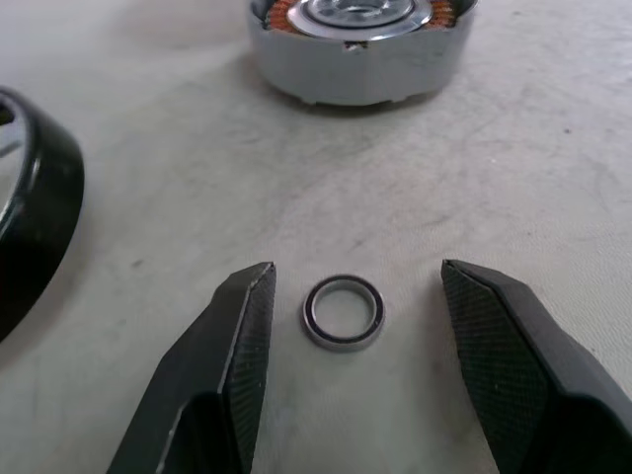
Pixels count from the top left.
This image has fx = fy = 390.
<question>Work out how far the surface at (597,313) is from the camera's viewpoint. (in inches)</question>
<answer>It's roughly 4.0 inches from the lens.</answer>
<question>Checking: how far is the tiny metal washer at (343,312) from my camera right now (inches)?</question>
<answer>About 4.1 inches.</answer>
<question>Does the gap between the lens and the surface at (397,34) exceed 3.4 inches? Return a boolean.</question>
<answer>true</answer>
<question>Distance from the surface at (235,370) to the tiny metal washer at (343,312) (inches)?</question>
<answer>Approximately 1.6 inches.</answer>
